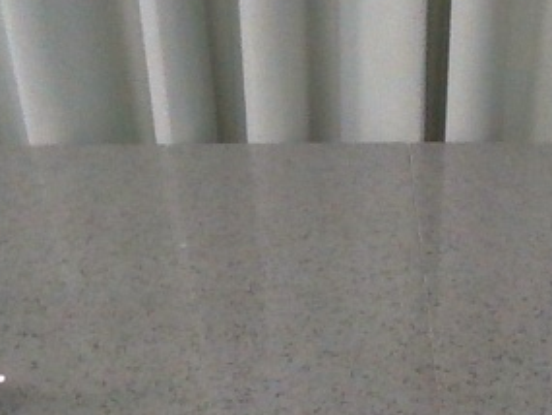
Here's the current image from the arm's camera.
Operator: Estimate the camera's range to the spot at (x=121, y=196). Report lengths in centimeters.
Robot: 60.3
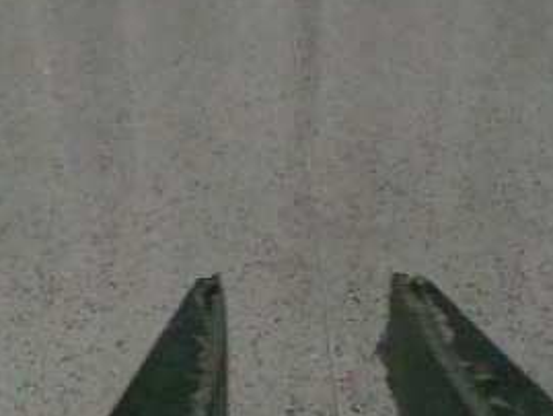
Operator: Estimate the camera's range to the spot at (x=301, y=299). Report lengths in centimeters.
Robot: 33.9
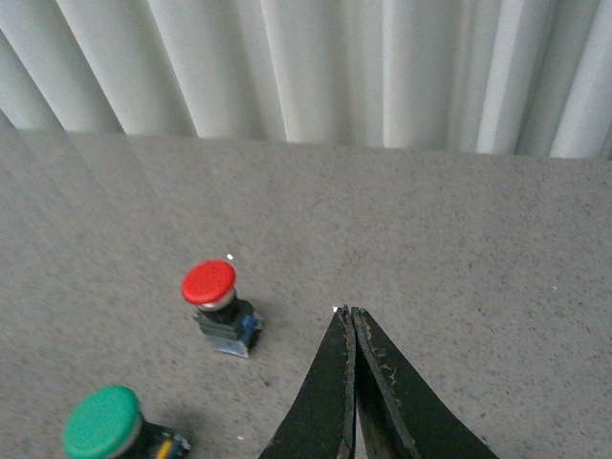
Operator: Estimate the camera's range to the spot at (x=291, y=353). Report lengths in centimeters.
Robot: 29.7
